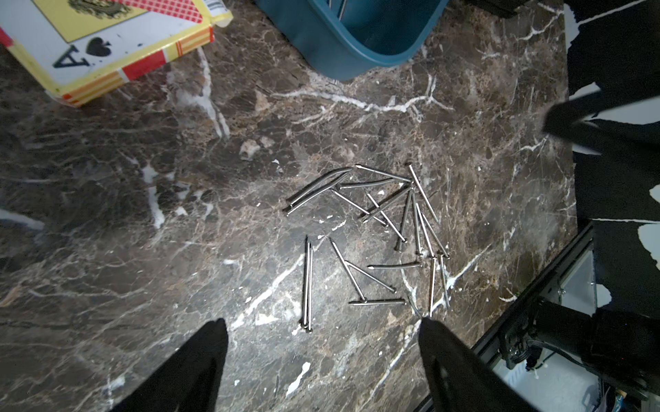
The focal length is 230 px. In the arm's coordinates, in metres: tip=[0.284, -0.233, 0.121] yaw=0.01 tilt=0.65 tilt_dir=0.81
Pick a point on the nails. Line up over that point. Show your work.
Nails: at (393, 225)
Going straight down, the gripper lands at: (262, 264)
Error right in the image ≈ 0.136 m
Error up in the image ≈ 0.023 m
Image right, in the arm's axes = (cos(yaw), sin(yaw)) = (cos(0.01), sin(0.01)) = (1.000, 0.010)
Image up, in the arm's axes = (-sin(yaw), cos(yaw)) = (-0.010, 1.000)
Move = error right * image right + error up * image up = 0.136 * (1.000, 0.010) + 0.023 * (-0.010, 1.000) = (0.136, 0.024) m
New position = tip + move = (0.284, -0.233) + (0.136, 0.024) = (0.420, -0.209) m
Length of the move = sqrt(0.136^2 + 0.024^2) = 0.138 m
Lined up before the move (within 0.02 m)? 0.138 >= 0.02, so no
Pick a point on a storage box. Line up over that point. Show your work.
Storage box: at (343, 46)
Going straight down, the gripper lands at: (262, 264)
Error right in the image ≈ 0.036 m
Error up in the image ≈ 0.141 m
Image right, in the arm's axes = (cos(yaw), sin(yaw)) = (cos(0.01), sin(0.01)) = (1.000, 0.010)
Image up, in the arm's axes = (-sin(yaw), cos(yaw)) = (-0.010, 1.000)
Move = error right * image right + error up * image up = 0.036 * (1.000, 0.010) + 0.141 * (-0.010, 1.000) = (0.035, 0.141) m
New position = tip + move = (0.284, -0.233) + (0.035, 0.141) = (0.319, -0.092) m
Length of the move = sqrt(0.035^2 + 0.141^2) = 0.145 m
Lined up before the move (within 0.02 m)? 0.145 >= 0.02, so no
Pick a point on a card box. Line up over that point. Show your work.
Card box: at (107, 46)
Going straight down, the gripper lands at: (262, 264)
Error right in the image ≈ -0.089 m
Error up in the image ≈ 0.127 m
Image right, in the arm's axes = (cos(yaw), sin(yaw)) = (cos(0.01), sin(0.01)) = (1.000, 0.010)
Image up, in the arm's axes = (-sin(yaw), cos(yaw)) = (-0.010, 1.000)
Move = error right * image right + error up * image up = -0.089 * (1.000, 0.010) + 0.127 * (-0.010, 1.000) = (-0.090, 0.126) m
New position = tip + move = (0.284, -0.233) + (-0.090, 0.126) = (0.194, -0.107) m
Length of the move = sqrt((-0.090)^2 + 0.126^2) = 0.155 m
Lined up before the move (within 0.02 m)? 0.155 >= 0.02, so no
